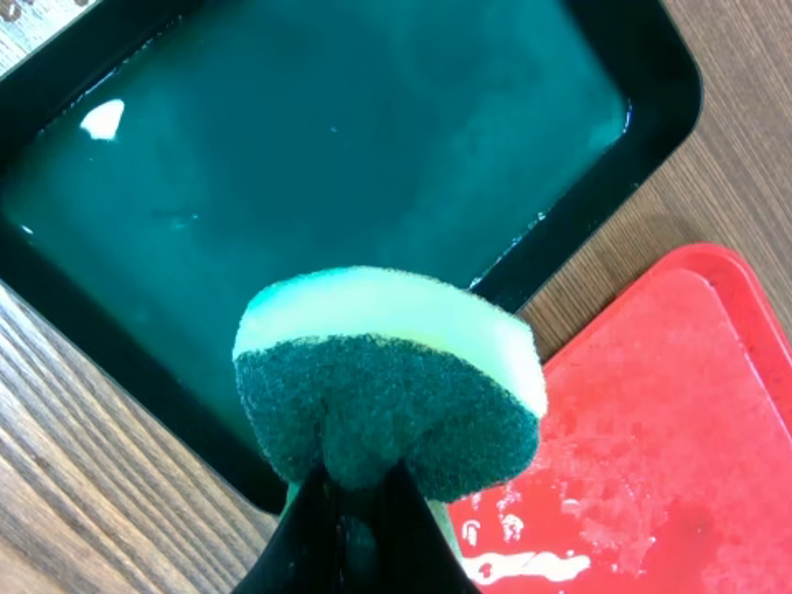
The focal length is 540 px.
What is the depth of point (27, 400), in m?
0.215
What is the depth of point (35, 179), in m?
0.205
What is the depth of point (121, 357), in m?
0.208
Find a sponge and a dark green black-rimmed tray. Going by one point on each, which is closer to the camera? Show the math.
Sponge: pixel (388, 368), depth ≈ 7.6 cm
Dark green black-rimmed tray: pixel (627, 27), depth ≈ 24.4 cm
Compare the depths: 7.6 < 24.4
Closer: sponge
